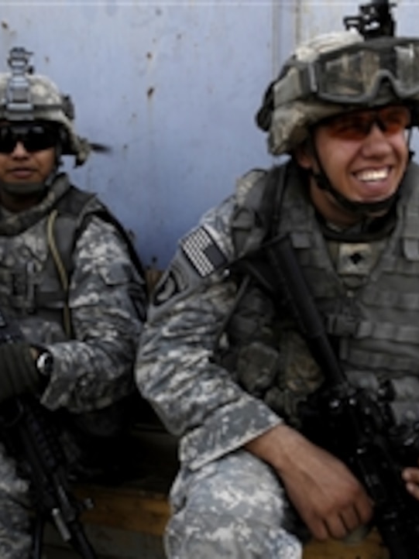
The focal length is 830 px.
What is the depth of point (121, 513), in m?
2.664
